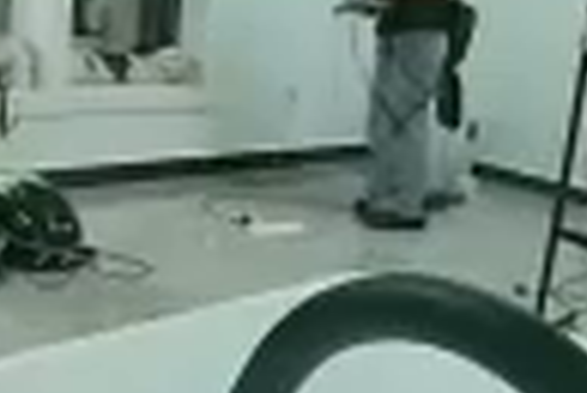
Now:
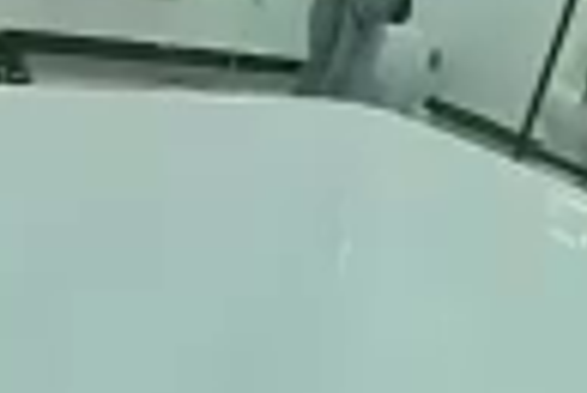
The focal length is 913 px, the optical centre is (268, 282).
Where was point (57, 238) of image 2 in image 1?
out of view
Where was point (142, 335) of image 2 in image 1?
out of view
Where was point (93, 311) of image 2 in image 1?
out of view
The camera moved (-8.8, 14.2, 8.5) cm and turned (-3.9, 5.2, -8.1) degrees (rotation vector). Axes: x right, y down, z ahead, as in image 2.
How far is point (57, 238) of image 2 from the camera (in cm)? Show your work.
Match in image 1: out of view, so can't triangulate
Depth by eye ≈ 82.5 cm
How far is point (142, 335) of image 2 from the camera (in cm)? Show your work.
Match in image 1: out of view, so can't triangulate
Depth by eye ≈ 93.2 cm
